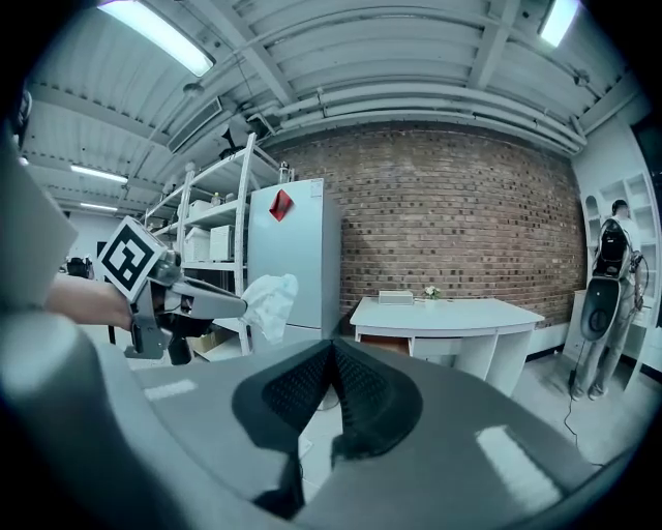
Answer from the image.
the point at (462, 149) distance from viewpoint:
105.7 centimeters
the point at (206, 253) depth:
117.9 centimeters
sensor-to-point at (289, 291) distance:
20.7 centimeters
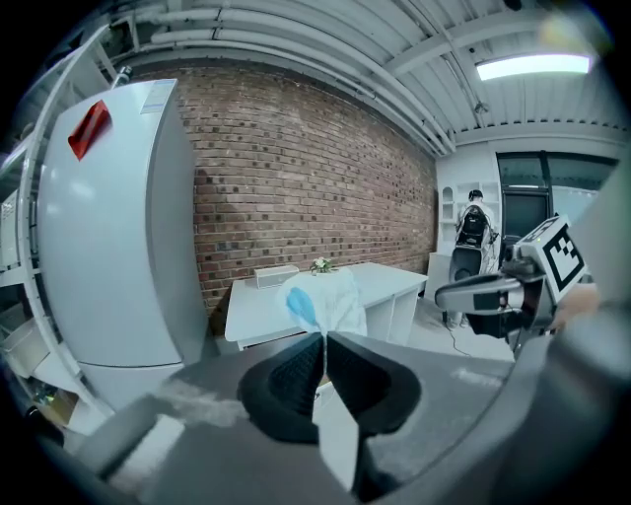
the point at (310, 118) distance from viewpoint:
93.9 centimeters
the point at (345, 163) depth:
116.1 centimeters
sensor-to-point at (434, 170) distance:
210.3 centimeters
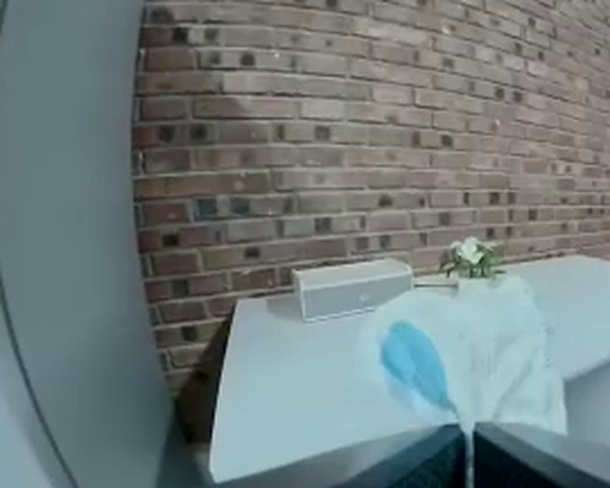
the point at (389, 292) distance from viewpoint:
71.3 centimeters
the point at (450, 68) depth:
87.0 centimeters
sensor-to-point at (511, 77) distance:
89.6 centimeters
